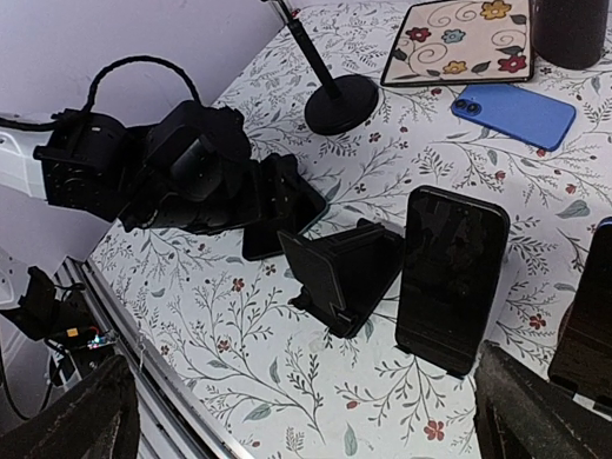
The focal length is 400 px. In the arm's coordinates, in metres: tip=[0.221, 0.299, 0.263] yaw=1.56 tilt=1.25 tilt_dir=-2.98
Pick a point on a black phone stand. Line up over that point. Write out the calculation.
Black phone stand: pixel (331, 261)
Spot straight below the gripper: (452, 435)
Error right in the image ≈ -0.053 m
Error up in the image ≈ 0.134 m
Image right, in the arm's axes = (cos(yaw), sin(yaw)) = (cos(1.56), sin(1.56)) = (0.011, 1.000)
Image up, in the arm's axes = (-sin(yaw), cos(yaw)) = (-1.000, 0.011)
Move = error right · image right + error up · image up = -0.053 · (0.011, 1.000) + 0.134 · (-1.000, 0.011) = (-0.135, -0.052) m
Target = tip + move = (0.221, 0.299) + (-0.135, -0.052) = (0.086, 0.247) m
Length of the move = √((-0.135)² + (-0.052)²) = 0.145 m
Lined up to begin with (within 0.02 m)? 0.145 ≥ 0.02, so no
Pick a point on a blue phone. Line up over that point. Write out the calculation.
Blue phone: pixel (532, 118)
Spot straight below the gripper: (452, 435)
Error right in the image ≈ 0.168 m
Error up in the image ≈ 0.290 m
Image right, in the arm's axes = (cos(yaw), sin(yaw)) = (cos(1.56), sin(1.56)) = (0.011, 1.000)
Image up, in the arm's axes = (-sin(yaw), cos(yaw)) = (-1.000, 0.011)
Move = error right · image right + error up · image up = 0.168 · (0.011, 1.000) + 0.290 · (-1.000, 0.011) = (-0.288, 0.171) m
Target = tip + move = (0.221, 0.299) + (-0.288, 0.171) = (-0.067, 0.470) m
Length of the move = √((-0.288)² + 0.171²) = 0.335 m
Lined up to begin with (within 0.02 m)? 0.335 ≥ 0.02, so no
